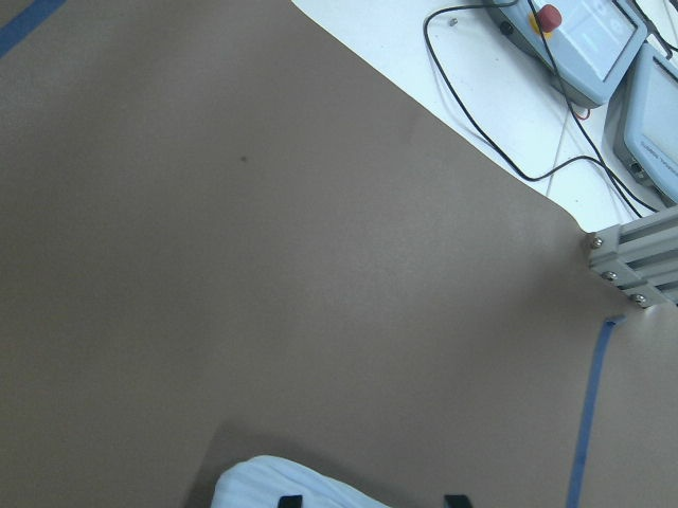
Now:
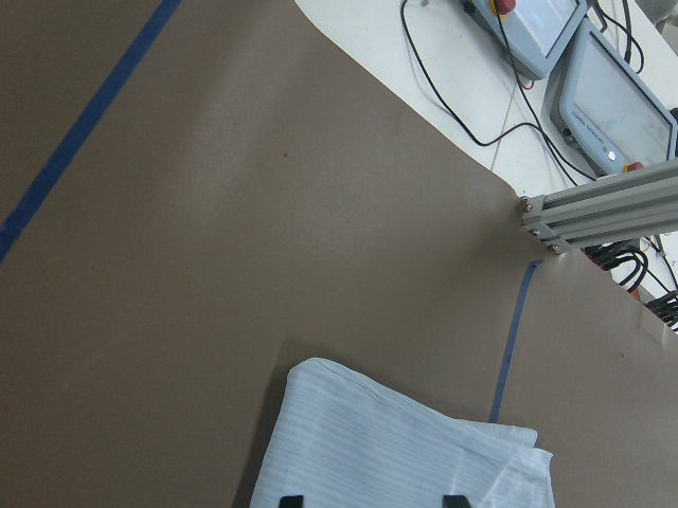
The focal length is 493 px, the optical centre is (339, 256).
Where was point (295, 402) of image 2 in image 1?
out of view
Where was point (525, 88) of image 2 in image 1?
[581, 118]
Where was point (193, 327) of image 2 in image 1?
[65, 401]
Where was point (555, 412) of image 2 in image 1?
out of view
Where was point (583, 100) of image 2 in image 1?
[652, 129]
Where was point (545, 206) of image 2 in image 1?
[622, 239]
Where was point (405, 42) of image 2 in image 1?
[429, 63]
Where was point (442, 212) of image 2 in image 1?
[474, 245]
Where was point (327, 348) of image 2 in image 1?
[293, 440]
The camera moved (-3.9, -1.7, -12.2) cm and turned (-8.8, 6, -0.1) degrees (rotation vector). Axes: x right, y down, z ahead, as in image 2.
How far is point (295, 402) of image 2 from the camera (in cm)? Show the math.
Same point in image 1: out of view, so can't triangulate
Depth ≈ 34.4 cm
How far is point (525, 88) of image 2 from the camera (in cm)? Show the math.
Same point in image 1: (581, 118)
Lens distortion: small
With the camera's turn undone = (581, 118) rotated by (8.8, -6, 0.1) degrees = (531, 41)
Parallax in y = 41 - 88 = -47 px
Pixels from centre = 41 - 256 = -215 px
Depth = (focal length × move down - pixels from centre × move ahead) / parallax = (493 × (-1.7) - (-215) × (-12.2)) / (-47) = (-838.1 - 2623) / (-47) = -3461.1 / (-47) = 73.6 cm
